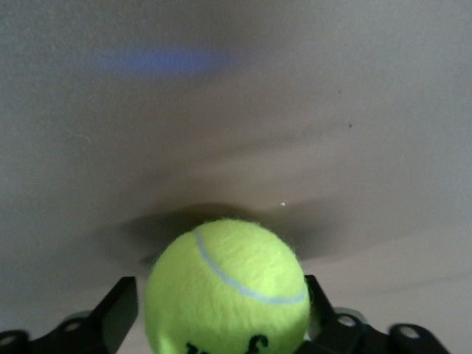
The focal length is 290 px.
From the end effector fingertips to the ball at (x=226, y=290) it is 72 millimeters.
